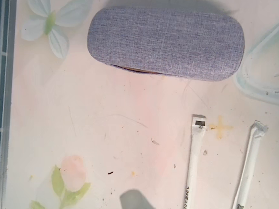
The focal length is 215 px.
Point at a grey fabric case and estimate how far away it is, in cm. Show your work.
Location: (167, 43)
Opposite edges: (88, 31), (243, 50)
Size in pixels = √((243 − 88)² + (50 − 31)²) = 156 px
Actual size ≈ 16.0 cm
Distance = focal length × actual size / size in pixels = 215 × 16.0 / 156 = 22.1 cm
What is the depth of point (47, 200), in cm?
29.6
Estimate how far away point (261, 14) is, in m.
0.22
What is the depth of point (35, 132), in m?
0.30
